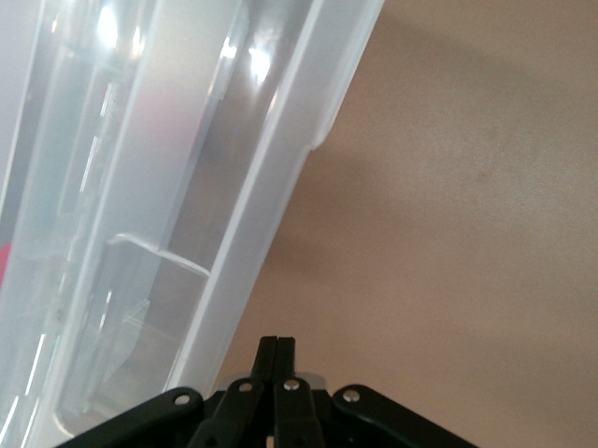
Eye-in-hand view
* **true distance the spot at x=511, y=315 to the spot at x=546, y=63:** 18.6 centimetres
* **measured distance the spot at x=484, y=58 to the spot at x=160, y=58:** 22.8 centimetres
* **which farther the spot at x=146, y=376 vs the spot at x=546, y=63:** the spot at x=146, y=376
* **the spot at x=160, y=58 depth:** 25.1 centimetres
* **the spot at x=32, y=434 → the spot at x=452, y=373 length:** 31.2 centimetres
* **the spot at x=484, y=58 z-depth:** 25.3 centimetres
